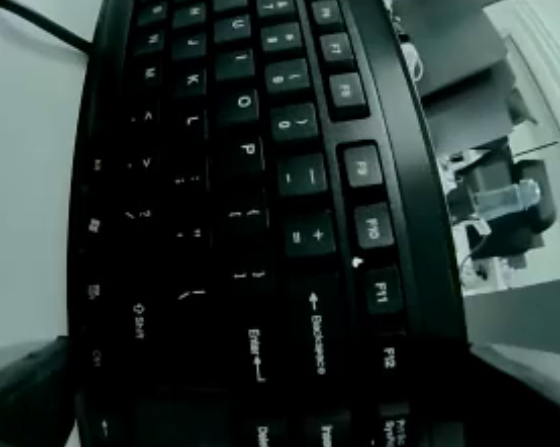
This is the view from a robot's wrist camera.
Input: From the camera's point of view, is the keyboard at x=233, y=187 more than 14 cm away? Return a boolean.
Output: false
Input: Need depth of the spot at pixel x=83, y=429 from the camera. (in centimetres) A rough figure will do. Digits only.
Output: 10
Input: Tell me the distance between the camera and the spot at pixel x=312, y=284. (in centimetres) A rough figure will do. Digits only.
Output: 10
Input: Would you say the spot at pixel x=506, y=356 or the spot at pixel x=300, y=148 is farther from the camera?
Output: spot at pixel x=300, y=148
